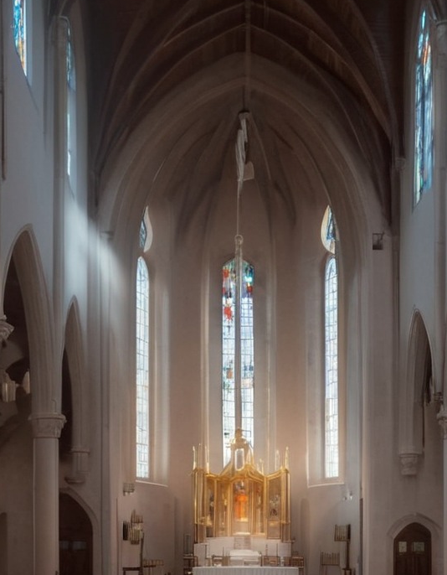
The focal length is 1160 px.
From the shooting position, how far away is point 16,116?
19990mm

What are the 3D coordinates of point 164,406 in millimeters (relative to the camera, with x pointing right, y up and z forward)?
(-1949, -3936, 38245)

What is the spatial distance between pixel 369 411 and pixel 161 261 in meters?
11.2

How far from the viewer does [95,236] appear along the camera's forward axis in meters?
30.9

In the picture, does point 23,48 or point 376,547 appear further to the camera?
point 376,547

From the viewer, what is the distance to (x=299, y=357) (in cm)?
3907

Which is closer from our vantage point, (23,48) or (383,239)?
(23,48)

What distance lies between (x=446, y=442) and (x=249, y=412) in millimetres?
15944

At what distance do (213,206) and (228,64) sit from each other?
7.32m

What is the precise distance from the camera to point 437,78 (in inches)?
940

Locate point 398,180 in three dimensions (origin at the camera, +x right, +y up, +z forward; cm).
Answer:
(459, 280, 3061)

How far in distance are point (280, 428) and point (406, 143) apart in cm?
1252

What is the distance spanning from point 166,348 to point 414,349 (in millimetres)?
11567

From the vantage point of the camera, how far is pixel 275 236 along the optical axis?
1583 inches

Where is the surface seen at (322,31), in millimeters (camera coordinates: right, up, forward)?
(2604, 6690, 30785)

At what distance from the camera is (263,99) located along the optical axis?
34.8 meters

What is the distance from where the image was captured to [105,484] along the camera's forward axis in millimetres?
30086

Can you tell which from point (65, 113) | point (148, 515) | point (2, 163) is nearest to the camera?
point (2, 163)

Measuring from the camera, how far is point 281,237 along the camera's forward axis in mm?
40206

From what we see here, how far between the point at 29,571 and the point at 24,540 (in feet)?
2.91

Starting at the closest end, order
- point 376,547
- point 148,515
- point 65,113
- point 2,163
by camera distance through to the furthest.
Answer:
point 2,163 → point 65,113 → point 376,547 → point 148,515

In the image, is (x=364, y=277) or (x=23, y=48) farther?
(x=364, y=277)

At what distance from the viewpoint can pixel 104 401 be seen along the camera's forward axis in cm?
3050
